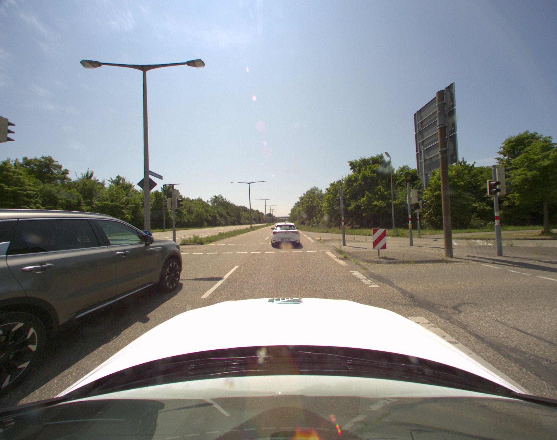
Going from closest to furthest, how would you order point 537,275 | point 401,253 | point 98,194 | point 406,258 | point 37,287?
point 37,287, point 537,275, point 406,258, point 401,253, point 98,194

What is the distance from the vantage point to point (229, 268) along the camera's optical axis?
6.69 meters

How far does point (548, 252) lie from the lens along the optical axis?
8.34 m

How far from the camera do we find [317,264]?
7.24 m

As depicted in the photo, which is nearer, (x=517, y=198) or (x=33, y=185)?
(x=517, y=198)

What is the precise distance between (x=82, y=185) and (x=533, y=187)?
170ft

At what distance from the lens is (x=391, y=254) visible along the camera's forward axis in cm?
822

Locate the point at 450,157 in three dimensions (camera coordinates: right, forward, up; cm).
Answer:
(652, 808, 235)

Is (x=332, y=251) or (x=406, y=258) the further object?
(x=332, y=251)

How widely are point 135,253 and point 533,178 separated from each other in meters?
23.4

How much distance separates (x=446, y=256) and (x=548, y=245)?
8588 mm

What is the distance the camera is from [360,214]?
1221 inches

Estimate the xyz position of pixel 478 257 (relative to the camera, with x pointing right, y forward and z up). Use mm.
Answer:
(7344, 7805, -1433)

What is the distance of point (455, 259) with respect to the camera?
7407 millimetres

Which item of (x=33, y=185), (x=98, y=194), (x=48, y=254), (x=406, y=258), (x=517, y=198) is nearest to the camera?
(x=48, y=254)

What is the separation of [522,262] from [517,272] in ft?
7.05

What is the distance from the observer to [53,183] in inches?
1261

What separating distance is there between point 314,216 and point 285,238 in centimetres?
3098

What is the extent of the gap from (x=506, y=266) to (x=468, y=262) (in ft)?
2.84

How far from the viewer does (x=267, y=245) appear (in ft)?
44.1

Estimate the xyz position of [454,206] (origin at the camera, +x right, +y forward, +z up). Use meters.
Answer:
(19.52, 23.60, 1.34)

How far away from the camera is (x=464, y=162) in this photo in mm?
29781

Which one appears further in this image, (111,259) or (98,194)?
(98,194)
